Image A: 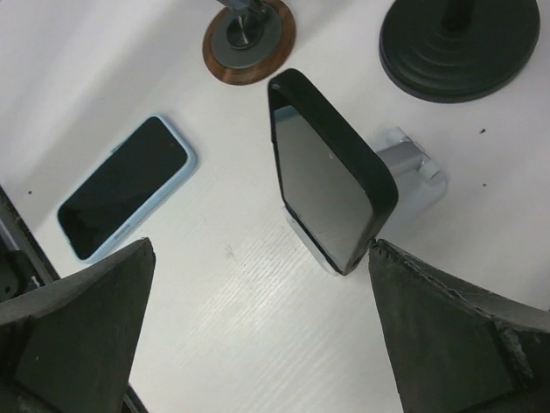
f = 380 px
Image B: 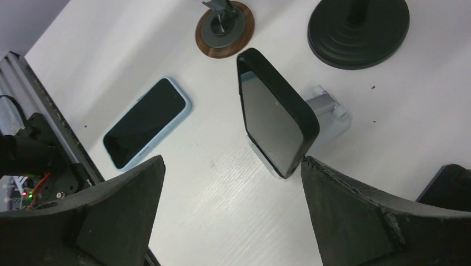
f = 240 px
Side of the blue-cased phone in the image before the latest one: left.
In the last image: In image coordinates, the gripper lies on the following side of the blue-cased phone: right.
